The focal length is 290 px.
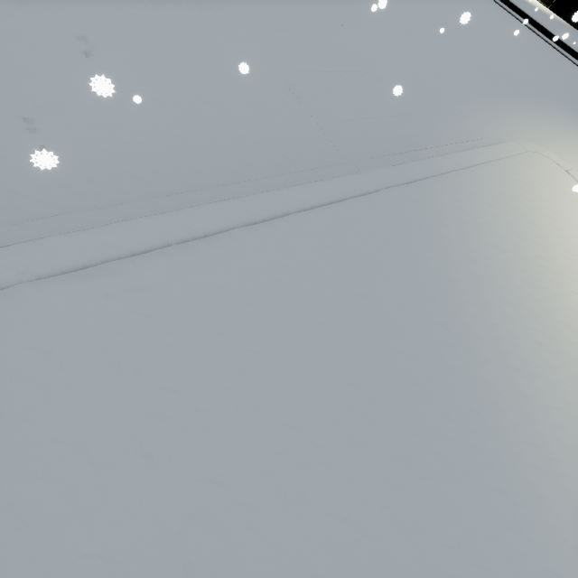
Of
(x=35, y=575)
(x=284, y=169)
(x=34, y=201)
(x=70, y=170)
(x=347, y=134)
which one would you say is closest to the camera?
(x=35, y=575)

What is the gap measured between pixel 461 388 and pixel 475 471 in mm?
677

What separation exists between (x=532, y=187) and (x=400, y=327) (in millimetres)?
4619

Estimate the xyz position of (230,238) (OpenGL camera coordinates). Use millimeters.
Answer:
(-564, 485, -2797)

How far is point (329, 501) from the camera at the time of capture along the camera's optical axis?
2.00 m

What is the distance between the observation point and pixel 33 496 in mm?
1604

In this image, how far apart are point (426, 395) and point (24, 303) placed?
3.28 m

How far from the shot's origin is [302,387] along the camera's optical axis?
7.62 ft

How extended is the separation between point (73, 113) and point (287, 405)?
3.95m

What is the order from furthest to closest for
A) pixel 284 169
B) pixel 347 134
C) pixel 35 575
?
pixel 347 134, pixel 284 169, pixel 35 575

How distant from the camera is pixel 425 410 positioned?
2545 mm

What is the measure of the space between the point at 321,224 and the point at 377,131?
302cm

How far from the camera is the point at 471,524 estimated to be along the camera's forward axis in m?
2.21

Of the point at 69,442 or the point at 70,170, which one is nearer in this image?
the point at 69,442

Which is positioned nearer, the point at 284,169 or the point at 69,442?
the point at 69,442

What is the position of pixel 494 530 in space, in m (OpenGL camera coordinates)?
(1.59, -1.87, -2.23)

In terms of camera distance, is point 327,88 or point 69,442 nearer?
point 69,442

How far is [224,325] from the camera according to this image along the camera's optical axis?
2.38 m

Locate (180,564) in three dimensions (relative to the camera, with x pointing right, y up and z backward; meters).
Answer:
(-0.62, -1.57, -1.65)

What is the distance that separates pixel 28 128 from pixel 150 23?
9.92 ft

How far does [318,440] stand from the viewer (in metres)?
2.18

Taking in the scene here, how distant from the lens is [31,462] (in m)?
1.67

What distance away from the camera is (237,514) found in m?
1.82
